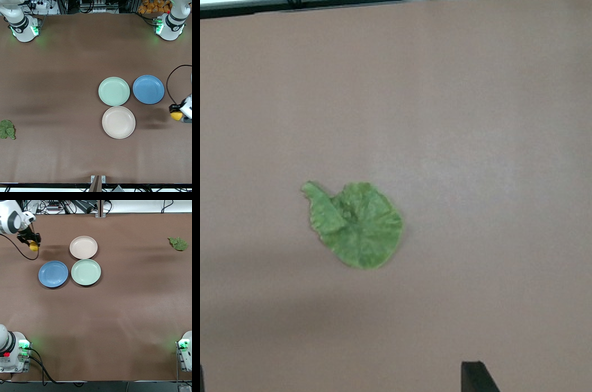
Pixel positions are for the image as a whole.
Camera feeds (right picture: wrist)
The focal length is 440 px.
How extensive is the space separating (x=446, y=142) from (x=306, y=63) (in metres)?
0.214

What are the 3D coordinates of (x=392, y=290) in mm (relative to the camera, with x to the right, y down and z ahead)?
(-6, 126, 575)

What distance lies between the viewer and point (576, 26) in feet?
1.966

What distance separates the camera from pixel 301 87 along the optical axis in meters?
0.580

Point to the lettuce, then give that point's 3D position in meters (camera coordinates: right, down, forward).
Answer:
(356, 223), at (-0.052, 0.037, 0.574)

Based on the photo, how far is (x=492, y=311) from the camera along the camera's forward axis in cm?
57.9

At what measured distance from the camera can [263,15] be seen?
581 mm

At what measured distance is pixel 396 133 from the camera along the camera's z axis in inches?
22.96

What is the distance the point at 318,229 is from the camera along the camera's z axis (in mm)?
568

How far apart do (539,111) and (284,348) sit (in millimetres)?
461

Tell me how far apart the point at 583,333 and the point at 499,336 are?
0.111 meters

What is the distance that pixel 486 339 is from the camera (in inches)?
22.73

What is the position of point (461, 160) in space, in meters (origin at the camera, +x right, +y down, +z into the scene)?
(0.086, -0.046, 0.586)

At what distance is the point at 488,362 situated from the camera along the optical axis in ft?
1.891

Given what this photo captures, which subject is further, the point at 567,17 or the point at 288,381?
the point at 567,17

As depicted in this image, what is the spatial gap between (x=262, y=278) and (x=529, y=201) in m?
0.368
